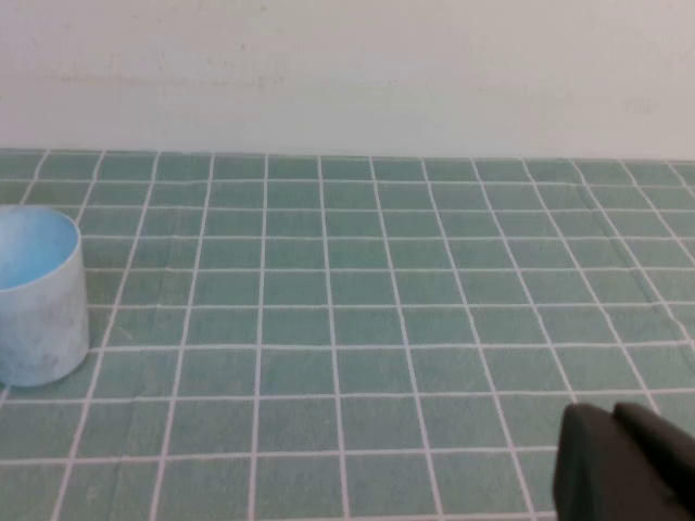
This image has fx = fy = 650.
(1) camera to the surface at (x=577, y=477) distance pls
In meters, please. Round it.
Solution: It's roughly 0.10 m from the lens.
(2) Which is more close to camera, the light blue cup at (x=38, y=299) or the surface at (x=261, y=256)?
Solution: Should be the light blue cup at (x=38, y=299).
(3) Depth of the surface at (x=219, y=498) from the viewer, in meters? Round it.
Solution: Roughly 0.33 m.
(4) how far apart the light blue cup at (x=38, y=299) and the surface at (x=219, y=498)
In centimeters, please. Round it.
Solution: I'd say 14 cm.
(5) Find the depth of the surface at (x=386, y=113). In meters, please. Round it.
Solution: It's about 0.57 m away.
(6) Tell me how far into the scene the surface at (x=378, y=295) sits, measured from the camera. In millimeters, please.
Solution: It's about 456 mm away.
